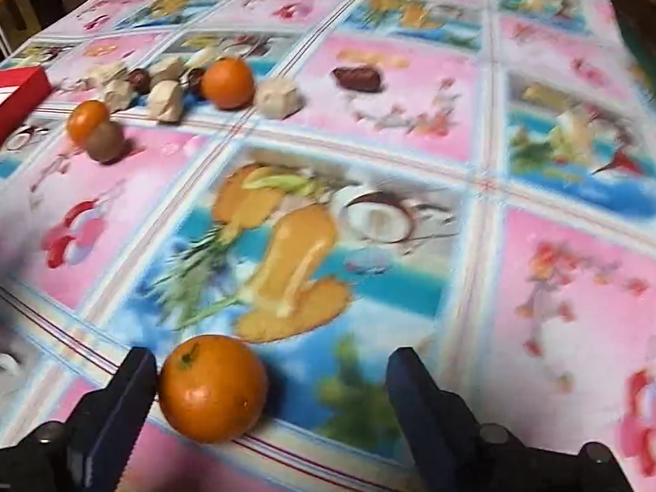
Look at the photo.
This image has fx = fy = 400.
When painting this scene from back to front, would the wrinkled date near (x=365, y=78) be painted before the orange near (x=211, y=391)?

yes

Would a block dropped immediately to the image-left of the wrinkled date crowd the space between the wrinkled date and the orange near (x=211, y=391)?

yes

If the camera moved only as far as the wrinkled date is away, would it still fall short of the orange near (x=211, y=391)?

no

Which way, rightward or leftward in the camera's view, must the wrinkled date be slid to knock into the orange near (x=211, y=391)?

leftward

